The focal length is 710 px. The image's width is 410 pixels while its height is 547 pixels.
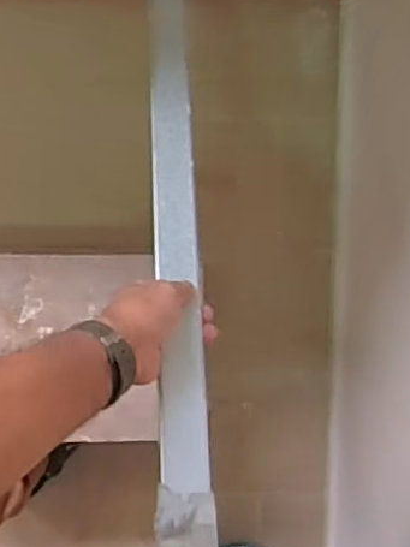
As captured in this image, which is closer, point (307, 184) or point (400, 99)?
point (400, 99)

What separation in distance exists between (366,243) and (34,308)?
0.485m

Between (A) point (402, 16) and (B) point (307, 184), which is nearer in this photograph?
(A) point (402, 16)

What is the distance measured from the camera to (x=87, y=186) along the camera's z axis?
1.134 metres

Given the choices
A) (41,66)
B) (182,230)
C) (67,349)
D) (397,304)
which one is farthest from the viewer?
(41,66)

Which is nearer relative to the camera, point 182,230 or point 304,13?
point 182,230

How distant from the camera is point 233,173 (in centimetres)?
117.9

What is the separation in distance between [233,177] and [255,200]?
5.0cm

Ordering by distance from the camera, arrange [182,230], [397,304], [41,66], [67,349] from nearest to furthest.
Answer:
[67,349] → [182,230] → [397,304] → [41,66]

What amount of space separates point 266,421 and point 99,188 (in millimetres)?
464

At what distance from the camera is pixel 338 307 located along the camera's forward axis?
1160mm

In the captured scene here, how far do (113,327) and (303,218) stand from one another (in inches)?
29.22

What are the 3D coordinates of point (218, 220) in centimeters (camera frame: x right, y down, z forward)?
(2.1, -8.4, 118.2)

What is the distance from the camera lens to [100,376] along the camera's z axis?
453 millimetres

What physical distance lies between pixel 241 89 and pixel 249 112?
0.037 meters

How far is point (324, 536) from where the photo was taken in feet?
3.856

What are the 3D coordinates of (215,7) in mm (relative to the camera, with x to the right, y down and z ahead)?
(16, -397, 1135)

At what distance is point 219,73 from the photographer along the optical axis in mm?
1158

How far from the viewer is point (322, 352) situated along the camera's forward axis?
3.840 ft

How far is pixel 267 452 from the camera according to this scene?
3.851ft

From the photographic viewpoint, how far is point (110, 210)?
1.135 metres

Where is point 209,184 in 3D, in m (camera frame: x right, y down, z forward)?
(0.007, -0.141, 1.179)

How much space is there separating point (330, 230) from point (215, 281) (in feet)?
0.663
